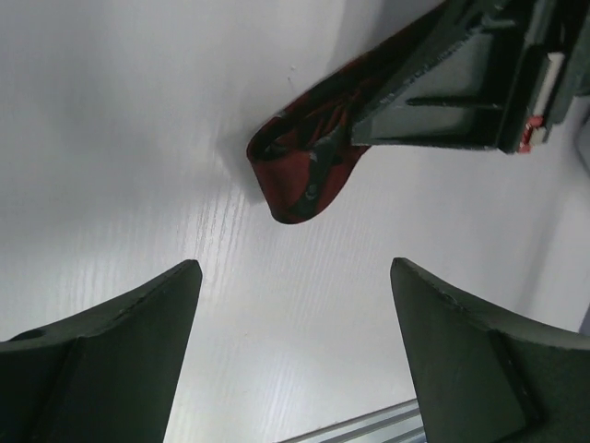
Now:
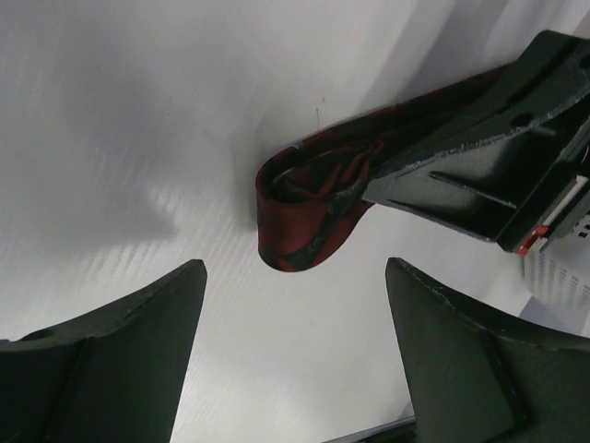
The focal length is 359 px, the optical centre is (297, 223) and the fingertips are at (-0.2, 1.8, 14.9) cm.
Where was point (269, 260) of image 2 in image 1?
[279, 217]
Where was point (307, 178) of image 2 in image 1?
[294, 139]
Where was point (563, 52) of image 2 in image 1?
out of view
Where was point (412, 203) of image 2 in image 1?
[401, 135]
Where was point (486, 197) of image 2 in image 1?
[471, 107]
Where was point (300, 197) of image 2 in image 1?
[286, 153]
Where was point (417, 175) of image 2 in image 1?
[395, 108]
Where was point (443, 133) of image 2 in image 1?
[409, 61]
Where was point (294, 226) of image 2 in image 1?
[287, 179]
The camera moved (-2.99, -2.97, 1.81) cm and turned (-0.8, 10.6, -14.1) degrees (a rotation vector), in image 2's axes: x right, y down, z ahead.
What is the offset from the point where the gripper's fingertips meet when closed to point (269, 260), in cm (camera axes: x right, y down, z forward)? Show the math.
Same point in image 1: (279, 217)
Lens distortion: small
With the camera's turn undone = (279, 217) rotated by (0.8, -10.6, 14.1) degrees = (214, 199)
Parallax in y = 199 - 260 = -61 px
Pixels from centre = 199 - 223 = -24 px
Depth = (focal length * move down - pixels from centre * move ahead) / parallax = (359 * (-2.97) - (-24) * 1.81) / (-61) = (-1066.23 - (-43.44)) / (-61) = -1022.79 / (-61) = 16.8 cm
Right of the camera = (x - centre x) * depth / focal length = (269 - 297) * 16.8 / 359 = -1.3 cm
Down from the camera = (y - centre y) * depth / focal length = (260 - 223) * 16.8 / 359 = 1.7 cm
From the fingertips = (right, down, depth) - fingertips = (-1.3, 1.7, 16.8) - (-0.2, 1.8, 14.9) = (-1.1, -0.1, 1.9) cm
Would closing now pinch that exact spot? maybe
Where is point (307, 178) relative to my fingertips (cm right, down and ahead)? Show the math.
Same point in image 1: (294, 139)
Lens distortion: small
With the camera's turn undone = (294, 139) rotated by (0.8, -10.6, 14.1) degrees = (249, 126)
Parallax in x = 249 - 307 = -58 px
Pixels from centre = 249 - 297 = -48 px
Depth = (focal length * move right - pixels from centre * move ahead) / parallax = (359 * (-2.99) - (-48) * 1.81) / (-58) = (-1073.41 - (-86.88)) / (-58) = -986.53 / (-58) = 17.0 cm
Right of the camera = (x - centre x) * depth / focal length = (307 - 297) * 17.0 / 359 = 0.5 cm
Down from the camera = (y - centre y) * depth / focal length = (178 - 223) * 17.0 / 359 = -2.1 cm
From the fingertips = (right, down, depth) - fingertips = (0.5, -2.1, 17.0) - (-0.2, 1.8, 14.9) = (0.7, -3.9, 2.1) cm
Would closing now pinch that exact spot? no
